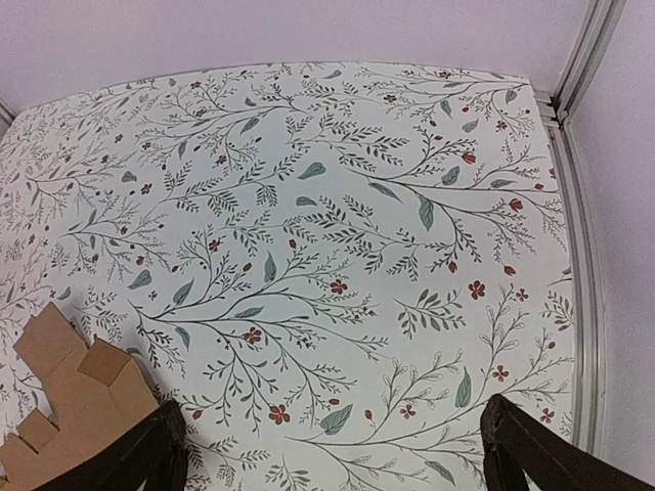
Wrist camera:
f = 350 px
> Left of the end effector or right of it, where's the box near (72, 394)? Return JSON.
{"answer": "left"}
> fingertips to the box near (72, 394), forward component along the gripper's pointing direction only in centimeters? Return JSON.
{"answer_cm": 13.6}
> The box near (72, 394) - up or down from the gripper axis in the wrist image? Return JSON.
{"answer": "down"}
